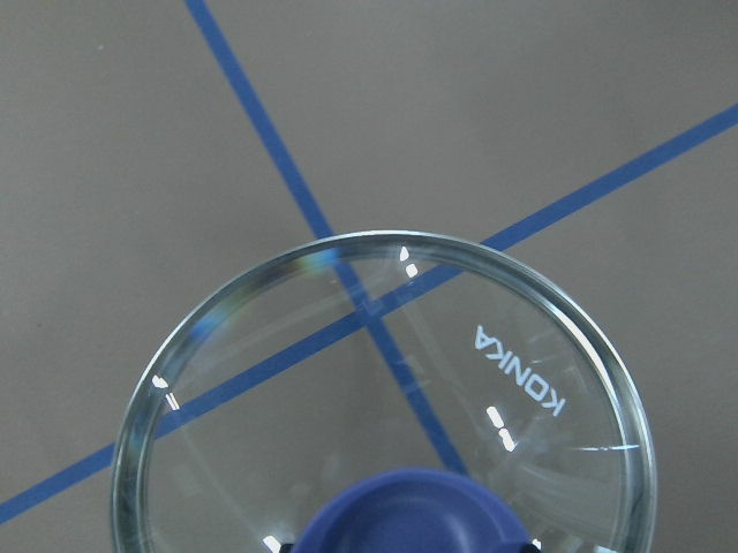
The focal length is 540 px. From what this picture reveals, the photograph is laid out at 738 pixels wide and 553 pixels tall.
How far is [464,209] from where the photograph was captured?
0.30m

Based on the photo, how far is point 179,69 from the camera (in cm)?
30.0

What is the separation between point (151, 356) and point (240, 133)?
5.28 inches

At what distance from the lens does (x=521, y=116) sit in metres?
0.30

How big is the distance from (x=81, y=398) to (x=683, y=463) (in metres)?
0.34

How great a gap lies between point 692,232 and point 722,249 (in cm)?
1.9

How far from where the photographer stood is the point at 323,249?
217 millimetres

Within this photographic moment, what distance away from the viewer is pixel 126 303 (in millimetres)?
298

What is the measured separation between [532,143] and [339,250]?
14.5cm

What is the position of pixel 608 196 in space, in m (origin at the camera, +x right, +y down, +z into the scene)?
(0.133, -0.046, 0.298)

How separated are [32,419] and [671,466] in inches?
14.01

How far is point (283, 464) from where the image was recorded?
0.29 metres

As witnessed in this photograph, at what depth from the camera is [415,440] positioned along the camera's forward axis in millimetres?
293

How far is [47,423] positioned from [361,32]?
0.919 feet

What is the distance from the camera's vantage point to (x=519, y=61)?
0.30 metres

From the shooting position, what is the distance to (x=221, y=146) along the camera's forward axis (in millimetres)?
299

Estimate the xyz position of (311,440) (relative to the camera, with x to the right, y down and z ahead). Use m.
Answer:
(-0.031, 0.089, 0.294)

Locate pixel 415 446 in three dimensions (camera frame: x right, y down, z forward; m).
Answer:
(0.026, 0.092, 0.293)
